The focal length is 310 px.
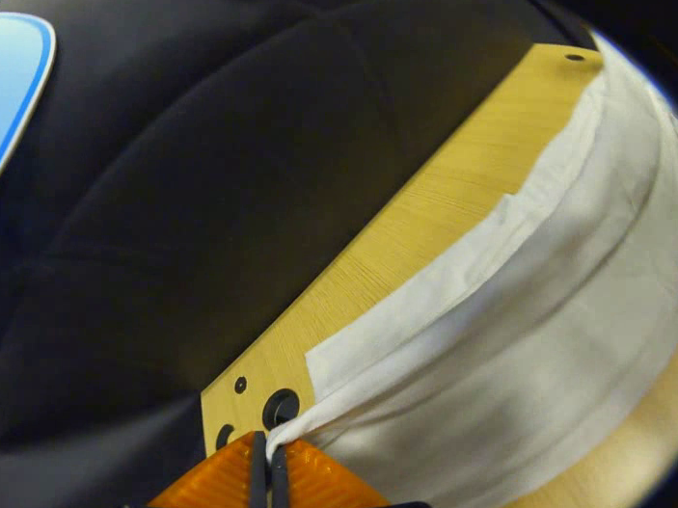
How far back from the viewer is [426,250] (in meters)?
0.28

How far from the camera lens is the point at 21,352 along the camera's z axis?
0.16 m

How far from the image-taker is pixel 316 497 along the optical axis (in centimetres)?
6.4

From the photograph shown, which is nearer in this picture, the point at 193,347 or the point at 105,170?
the point at 105,170

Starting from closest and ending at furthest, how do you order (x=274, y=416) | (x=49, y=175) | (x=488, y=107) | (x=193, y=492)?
1. (x=193, y=492)
2. (x=49, y=175)
3. (x=274, y=416)
4. (x=488, y=107)

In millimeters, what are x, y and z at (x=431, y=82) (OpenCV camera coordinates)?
(116, -220, 287)

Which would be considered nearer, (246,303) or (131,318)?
(131,318)

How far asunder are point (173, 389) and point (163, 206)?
26.5 cm

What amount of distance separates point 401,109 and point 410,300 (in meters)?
0.21

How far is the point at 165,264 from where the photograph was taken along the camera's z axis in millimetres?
226

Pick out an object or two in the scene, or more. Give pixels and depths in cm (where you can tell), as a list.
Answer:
- light wooden tabletop (425,222): 30.8 cm
- off-white cloth trousers (522,329)

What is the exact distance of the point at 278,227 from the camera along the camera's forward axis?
10.86 inches

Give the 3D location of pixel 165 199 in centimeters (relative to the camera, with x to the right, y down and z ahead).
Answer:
(-12.6, -5.1, 20.1)

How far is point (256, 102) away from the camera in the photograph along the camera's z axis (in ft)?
0.67

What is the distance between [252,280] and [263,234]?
0.185 feet

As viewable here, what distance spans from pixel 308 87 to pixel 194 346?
1.017 ft

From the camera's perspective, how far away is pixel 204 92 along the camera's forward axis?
0.583ft

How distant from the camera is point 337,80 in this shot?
0.755 feet
